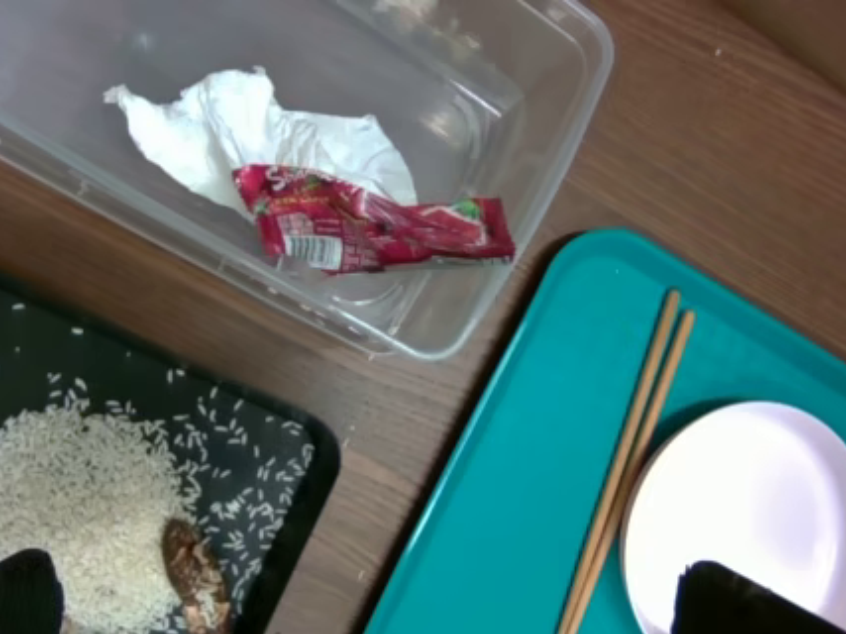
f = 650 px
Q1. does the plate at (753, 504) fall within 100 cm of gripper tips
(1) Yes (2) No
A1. (1) Yes

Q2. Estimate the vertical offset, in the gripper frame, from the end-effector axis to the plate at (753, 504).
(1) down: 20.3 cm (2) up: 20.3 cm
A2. (1) down: 20.3 cm

